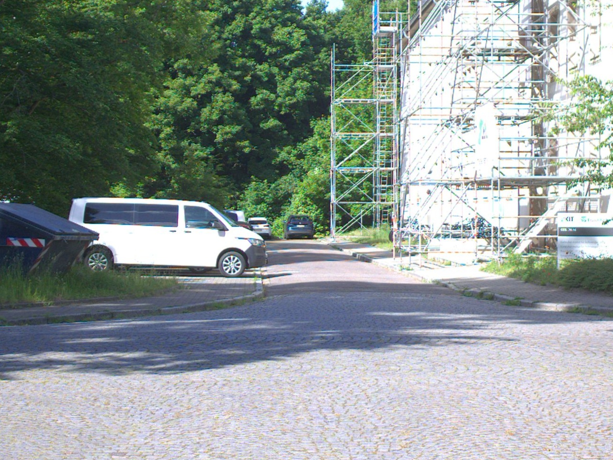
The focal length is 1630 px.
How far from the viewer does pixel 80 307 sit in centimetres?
2734

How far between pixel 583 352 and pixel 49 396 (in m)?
7.07

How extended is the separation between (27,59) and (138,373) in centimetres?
4210

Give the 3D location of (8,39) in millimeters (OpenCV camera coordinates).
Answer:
(-11385, -7254, 62727)

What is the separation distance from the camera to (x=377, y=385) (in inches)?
581

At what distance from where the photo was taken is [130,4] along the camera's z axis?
66.4m

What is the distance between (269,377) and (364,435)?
159 inches

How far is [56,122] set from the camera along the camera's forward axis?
5837cm

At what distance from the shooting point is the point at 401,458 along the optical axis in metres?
10.2

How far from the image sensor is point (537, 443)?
11024 millimetres

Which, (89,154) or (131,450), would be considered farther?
(89,154)

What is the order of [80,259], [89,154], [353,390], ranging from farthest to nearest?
[89,154] → [80,259] → [353,390]

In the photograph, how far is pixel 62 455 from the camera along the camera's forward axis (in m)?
10.4

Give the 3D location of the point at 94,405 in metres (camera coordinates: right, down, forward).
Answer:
(-1.69, 1.39, 13.07)

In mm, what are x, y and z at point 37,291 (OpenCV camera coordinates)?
(-4473, 1016, 27266)

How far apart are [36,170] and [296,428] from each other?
47.3 metres

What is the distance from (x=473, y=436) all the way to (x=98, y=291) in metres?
18.3

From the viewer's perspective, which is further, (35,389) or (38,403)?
(35,389)

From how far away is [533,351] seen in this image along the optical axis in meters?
18.2

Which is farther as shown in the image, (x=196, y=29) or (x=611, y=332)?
(x=196, y=29)

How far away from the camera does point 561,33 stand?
50781mm

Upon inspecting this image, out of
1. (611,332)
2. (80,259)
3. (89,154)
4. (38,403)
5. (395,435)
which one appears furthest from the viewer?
(89,154)

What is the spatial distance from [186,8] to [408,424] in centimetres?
6080
